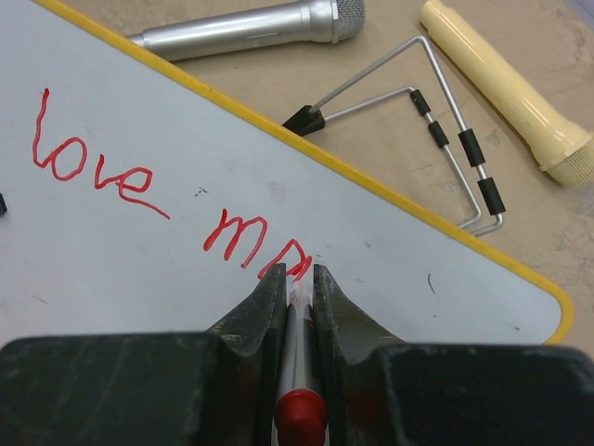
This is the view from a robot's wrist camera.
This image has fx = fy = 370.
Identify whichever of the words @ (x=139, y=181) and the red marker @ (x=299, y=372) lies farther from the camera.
It would be the words.
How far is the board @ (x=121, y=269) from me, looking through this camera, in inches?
It's roughly 8.4 in from the lens.
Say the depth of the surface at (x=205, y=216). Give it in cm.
Its depth is about 20.0 cm.
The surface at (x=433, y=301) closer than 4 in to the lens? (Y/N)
N
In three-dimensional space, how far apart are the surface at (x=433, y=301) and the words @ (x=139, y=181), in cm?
Close to 17.6 cm.
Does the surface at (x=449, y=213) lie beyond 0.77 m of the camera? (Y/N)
N
